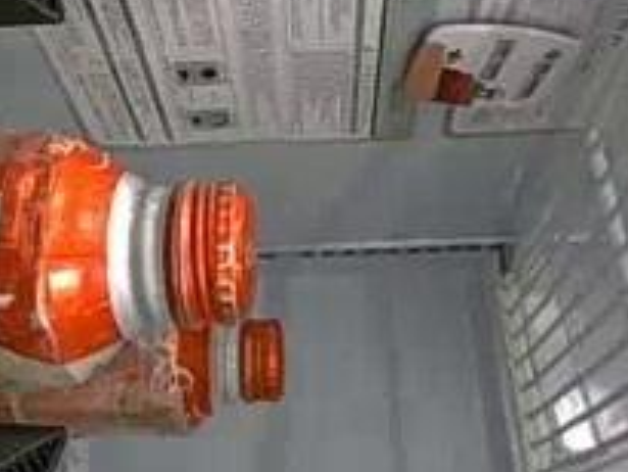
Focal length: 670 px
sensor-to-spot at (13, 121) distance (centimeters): 31.5
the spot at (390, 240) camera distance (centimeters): 44.2
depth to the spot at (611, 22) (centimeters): 27.1
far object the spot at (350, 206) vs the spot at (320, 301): spot at (320, 301)
